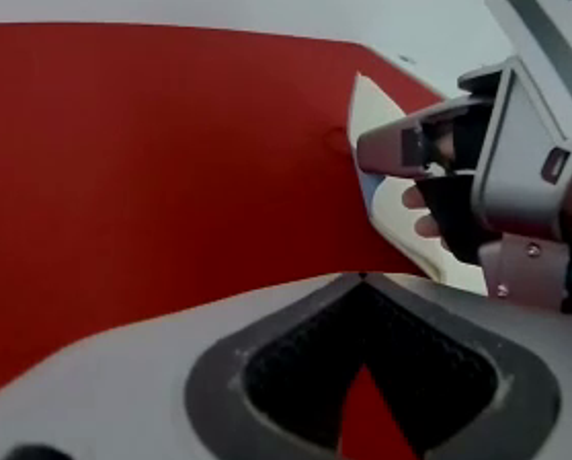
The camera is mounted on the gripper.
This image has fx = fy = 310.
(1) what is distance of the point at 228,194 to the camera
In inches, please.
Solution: 12.0 inches
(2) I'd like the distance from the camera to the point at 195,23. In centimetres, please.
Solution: 53.7 centimetres
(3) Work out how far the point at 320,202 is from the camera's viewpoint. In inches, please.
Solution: 12.7 inches
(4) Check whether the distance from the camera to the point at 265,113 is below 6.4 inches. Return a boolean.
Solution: false
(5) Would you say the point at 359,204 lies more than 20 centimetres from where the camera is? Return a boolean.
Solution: true
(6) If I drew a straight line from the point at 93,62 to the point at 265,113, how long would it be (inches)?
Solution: 10.4 inches
